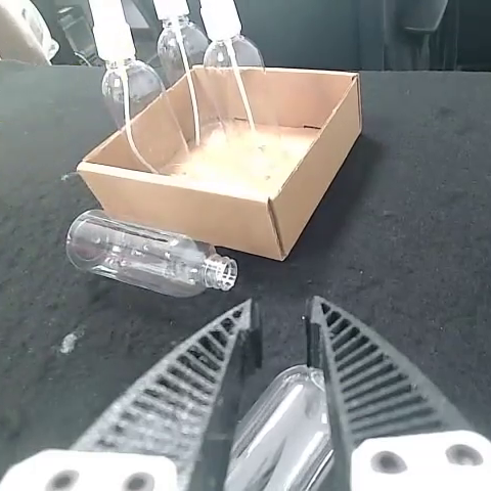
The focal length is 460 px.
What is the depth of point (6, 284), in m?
0.30
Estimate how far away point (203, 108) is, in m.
0.37
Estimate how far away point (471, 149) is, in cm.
32.1
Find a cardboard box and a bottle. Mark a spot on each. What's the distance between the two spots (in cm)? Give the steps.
Cardboard box: pixel (224, 209), depth ≈ 26.4 cm
Bottle: pixel (166, 263), depth ≈ 26.0 cm
Offset across the image ≈ 4.5 cm
Depth offset = 26.4 - 26.0 = 0.4 cm
Total distance = sqrt(offset across the image^2 + depth offset^2) = sqrt(4.5^2 + 0.4^2) = 4.5 cm
